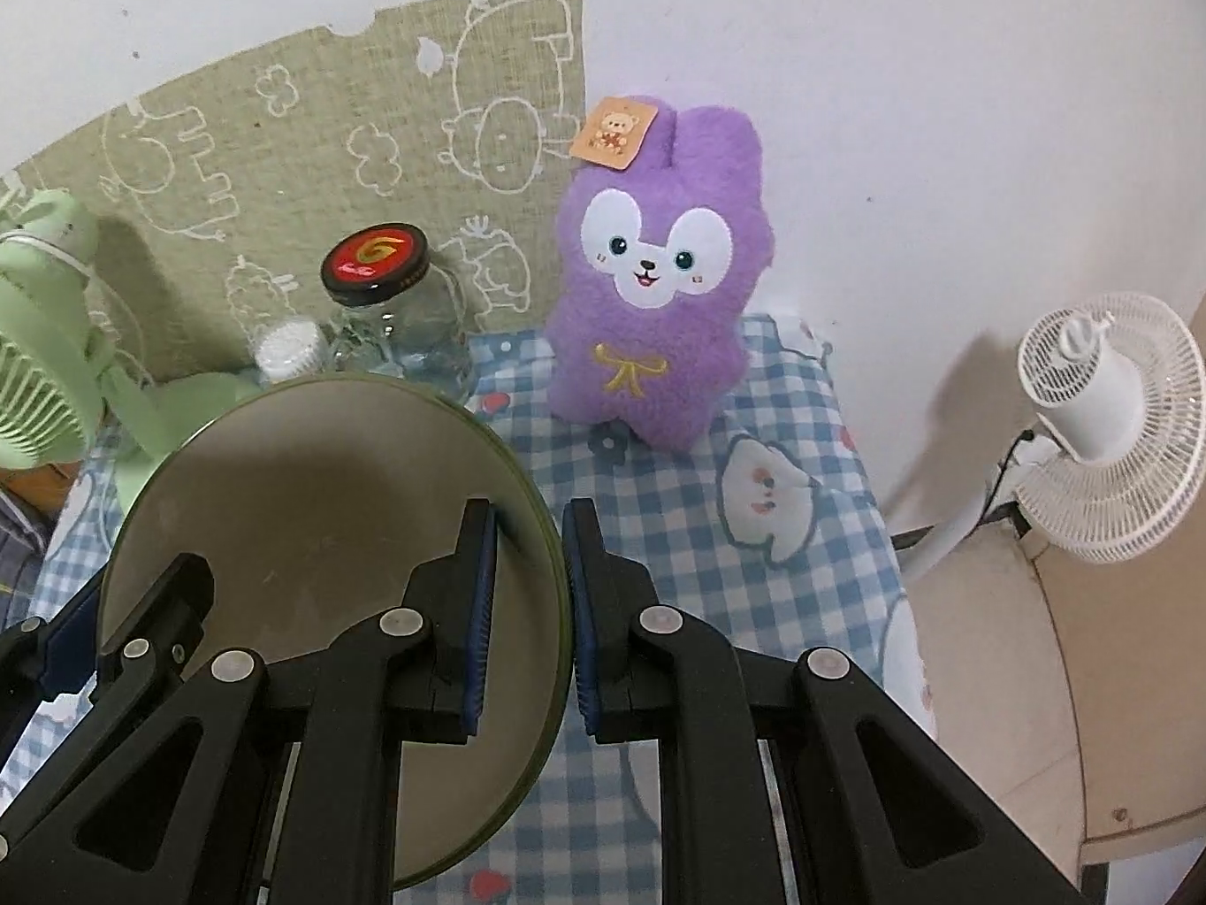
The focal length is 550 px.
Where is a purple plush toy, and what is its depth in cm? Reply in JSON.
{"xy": [655, 311], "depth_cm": 30.8}
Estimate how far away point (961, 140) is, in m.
0.31
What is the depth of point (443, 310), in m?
0.35
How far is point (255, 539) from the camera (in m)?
0.14
